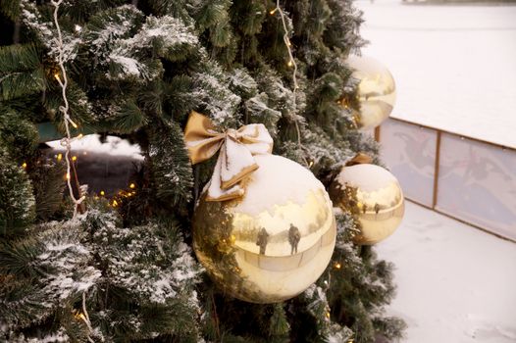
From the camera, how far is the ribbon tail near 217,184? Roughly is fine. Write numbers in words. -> One hundred fifty-eight centimetres.
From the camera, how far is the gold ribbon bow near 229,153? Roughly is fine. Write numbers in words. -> One hundred fifty-nine centimetres.
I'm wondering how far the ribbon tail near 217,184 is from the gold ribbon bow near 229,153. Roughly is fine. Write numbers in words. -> Seven centimetres.
